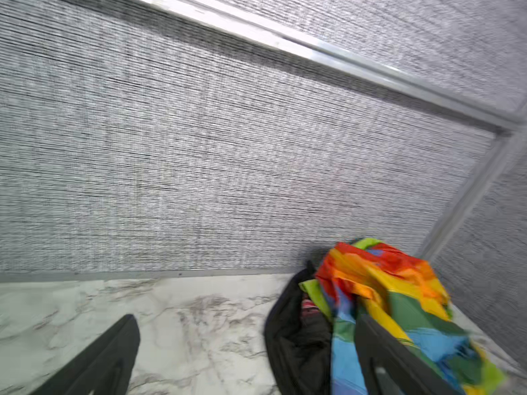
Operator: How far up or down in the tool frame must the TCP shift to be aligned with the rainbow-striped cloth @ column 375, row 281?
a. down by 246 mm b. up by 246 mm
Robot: a
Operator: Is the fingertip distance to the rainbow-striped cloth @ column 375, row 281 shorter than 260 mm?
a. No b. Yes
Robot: a
